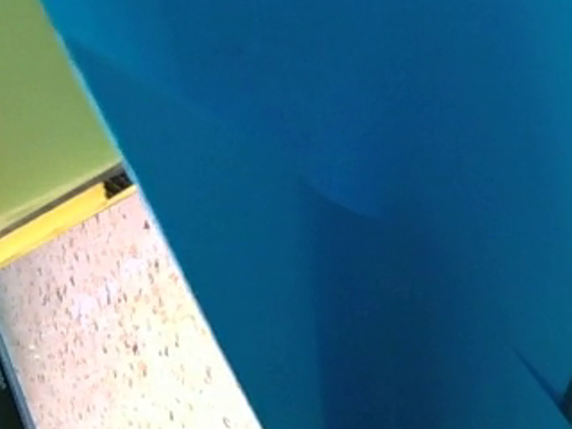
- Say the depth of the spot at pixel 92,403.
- Roughly 21.6 centimeters.
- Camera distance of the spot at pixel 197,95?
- Close to 6.9 centimeters.
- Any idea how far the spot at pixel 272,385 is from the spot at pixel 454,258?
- 2.3 centimeters
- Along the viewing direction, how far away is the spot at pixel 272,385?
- 7.0 centimeters from the camera.
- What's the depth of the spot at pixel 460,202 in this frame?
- It's 7.0 centimeters away.
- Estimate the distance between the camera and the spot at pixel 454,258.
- Somewhere near 7.2 centimeters.
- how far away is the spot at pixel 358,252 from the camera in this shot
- I'd estimate 7.7 centimeters.
